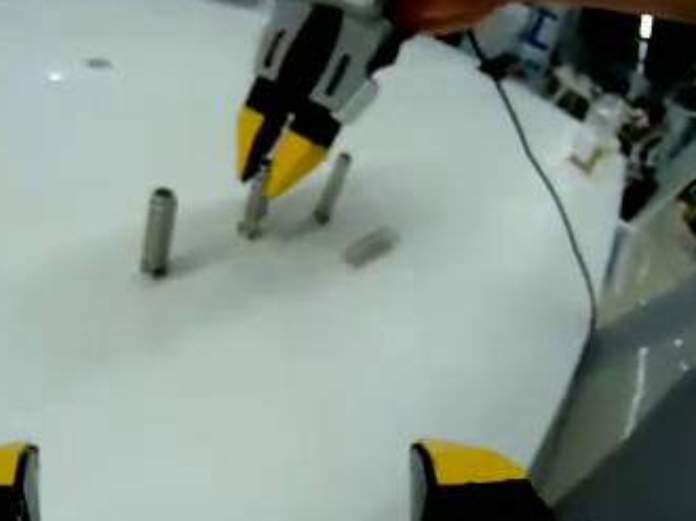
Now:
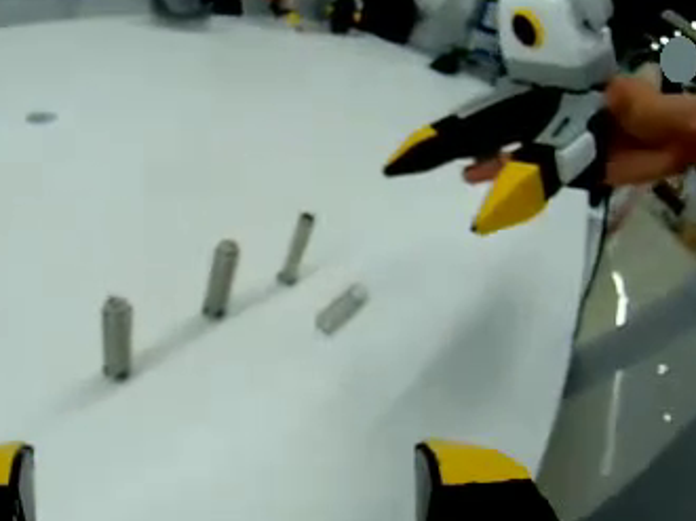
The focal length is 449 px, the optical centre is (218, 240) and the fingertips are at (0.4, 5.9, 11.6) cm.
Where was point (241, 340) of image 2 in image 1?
[273, 264]
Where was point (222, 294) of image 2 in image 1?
[258, 215]
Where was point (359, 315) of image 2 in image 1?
[387, 254]
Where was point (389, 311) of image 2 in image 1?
[415, 254]
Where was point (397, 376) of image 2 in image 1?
[419, 322]
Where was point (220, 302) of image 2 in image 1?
[255, 223]
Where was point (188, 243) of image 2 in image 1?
[228, 176]
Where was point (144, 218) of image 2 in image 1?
[190, 151]
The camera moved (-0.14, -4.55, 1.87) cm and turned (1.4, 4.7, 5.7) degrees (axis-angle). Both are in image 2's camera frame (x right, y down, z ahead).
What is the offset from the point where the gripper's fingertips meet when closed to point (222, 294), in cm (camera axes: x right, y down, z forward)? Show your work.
Same point in image 1: (258, 215)
Lens distortion: small
Without the rotation = (258, 215) rotated by (-1.4, -4.7, -5.7) degrees = (219, 224)
Parallax in y = 224 - 294 = -70 px
Pixels from centre = 224 - 240 = -16 px
Depth = (focal length × move down - pixels from centre × move ahead) / parallax = (449 × (-4.55) - (-16) × 1.87) / (-70) = (-2042.95 - (-29.92)) / (-70) = -2013.03 / (-70) = 28.8 cm
Right of the camera = (x - centre x) × depth / focal length = (222 - 218) × 28.8 / 449 = 0.3 cm
Down from the camera = (y - centre y) × depth / focal length = (294 - 240) × 28.8 / 449 = 3.5 cm
Offset = (right, down, depth) - fingertips = (0.3, 3.5, 28.8) - (0.4, 5.9, 11.6) = (-0.1, -2.4, 17.2) cm
Is that point where the fingertips would close? no
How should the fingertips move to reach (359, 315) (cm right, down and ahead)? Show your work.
Same point in image 1: (387, 254)
Lens distortion: small
Without the rotation = (387, 254) rotated by (-1.4, -4.7, -5.7) degrees = (347, 250)
Parallax in y = 250 - 315 = -65 px
Pixels from centre = 250 - 240 = 10 px
Depth = (focal length × move down - pixels from centre × move ahead) / parallax = (449 × (-4.55) - 10 × 1.87) / (-65) = (-2042.95 - 18.7) / (-65) = -2061.65 / (-65) = 31.7 cm
Right of the camera ≈ 10.4 cm
Down from the camera ≈ 5.5 cm
Offset = (right, down, depth) - fingertips = (10.4, 5.5, 31.7) - (0.4, 5.9, 11.6) = (10.0, -0.4, 20.1) cm
Is that point where the fingertips would close? no
